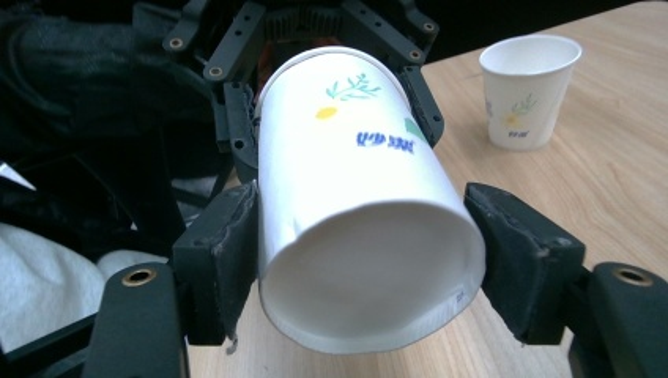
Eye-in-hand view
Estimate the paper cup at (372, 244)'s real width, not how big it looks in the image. 4.9 centimeters.
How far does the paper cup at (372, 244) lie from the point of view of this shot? 7.6 centimeters.
